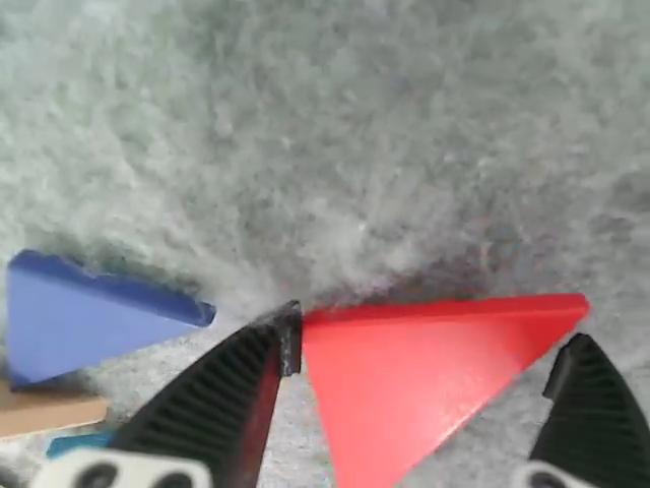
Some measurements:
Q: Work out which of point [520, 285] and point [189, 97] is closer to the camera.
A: point [189, 97]
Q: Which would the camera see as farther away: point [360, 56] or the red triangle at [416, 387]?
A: the red triangle at [416, 387]
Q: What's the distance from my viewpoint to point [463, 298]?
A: 120 mm
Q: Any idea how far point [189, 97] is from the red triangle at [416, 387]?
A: 86 mm
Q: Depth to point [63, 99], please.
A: 97 mm
